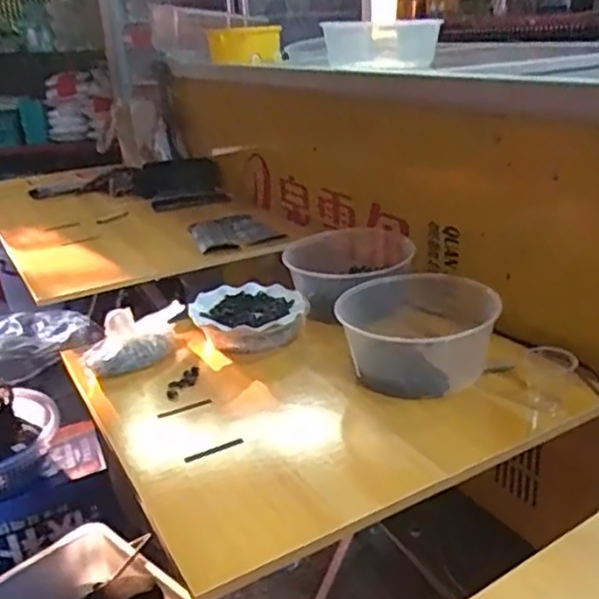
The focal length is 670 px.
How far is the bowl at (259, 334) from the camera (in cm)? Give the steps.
Edge pixels: (190, 319), (309, 306)
Physical span ≈ 19.7 cm
Span in pixels = √((309 - 190)² + (319 - 306)²) = 120 px
Distance = focal length × physical span / span in pixels = 670 × 19.7 / 120 = 110.0 cm
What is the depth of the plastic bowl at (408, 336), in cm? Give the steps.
Edge pixels: (334, 312), (501, 312)
Physical span ≈ 24.4 cm
Span in pixels = 501 - 334 = 167 px
Distance = focal length × physical span / span in pixels = 670 × 24.4 / 167 = 97.9 cm
